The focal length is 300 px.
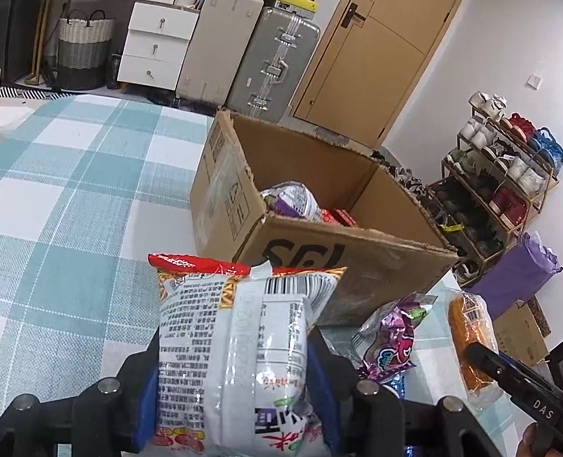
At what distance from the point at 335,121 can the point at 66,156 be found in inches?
122.36

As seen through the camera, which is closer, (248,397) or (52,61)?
(248,397)

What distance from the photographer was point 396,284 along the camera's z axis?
29.2 cm

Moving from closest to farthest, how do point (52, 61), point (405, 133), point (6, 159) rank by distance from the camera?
point (6, 159)
point (52, 61)
point (405, 133)

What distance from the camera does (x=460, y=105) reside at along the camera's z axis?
2.483m

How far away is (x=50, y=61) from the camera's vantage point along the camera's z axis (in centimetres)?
151.6

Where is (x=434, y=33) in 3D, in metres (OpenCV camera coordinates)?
(1.809, -2.198, 2.515)

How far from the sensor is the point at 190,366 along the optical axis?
3.22 inches

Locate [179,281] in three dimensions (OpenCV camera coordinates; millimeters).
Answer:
(-37, 20, 105)

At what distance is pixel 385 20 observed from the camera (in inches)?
94.03

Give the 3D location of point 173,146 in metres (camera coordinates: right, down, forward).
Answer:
(-0.178, -0.142, 0.472)

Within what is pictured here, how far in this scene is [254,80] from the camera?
1.801 meters

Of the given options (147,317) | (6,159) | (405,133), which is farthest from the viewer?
(405,133)

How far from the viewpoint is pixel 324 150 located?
1.292 ft

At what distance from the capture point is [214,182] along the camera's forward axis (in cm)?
28.8

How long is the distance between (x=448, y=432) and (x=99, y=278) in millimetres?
289

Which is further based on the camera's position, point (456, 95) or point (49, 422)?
point (456, 95)

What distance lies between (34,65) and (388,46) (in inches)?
129.95

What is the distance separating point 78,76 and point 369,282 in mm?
2274

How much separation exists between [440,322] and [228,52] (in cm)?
184.0

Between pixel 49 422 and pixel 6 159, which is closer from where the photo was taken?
pixel 49 422

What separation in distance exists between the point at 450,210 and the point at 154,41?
96.71 inches

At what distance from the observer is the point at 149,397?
0.069 meters
